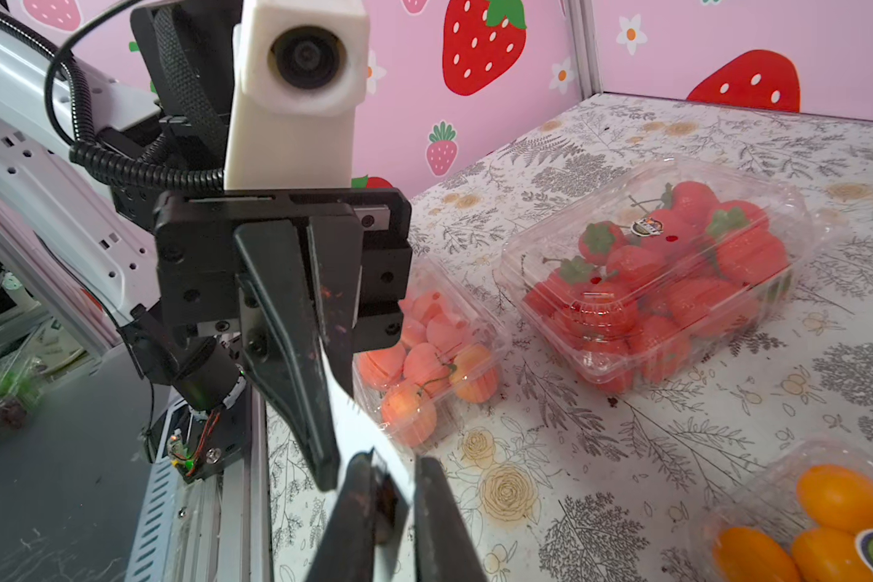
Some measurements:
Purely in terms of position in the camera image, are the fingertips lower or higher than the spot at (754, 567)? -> higher
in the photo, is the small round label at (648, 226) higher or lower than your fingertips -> higher
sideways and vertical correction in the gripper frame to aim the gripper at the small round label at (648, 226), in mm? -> 201 mm to the right, 42 mm down
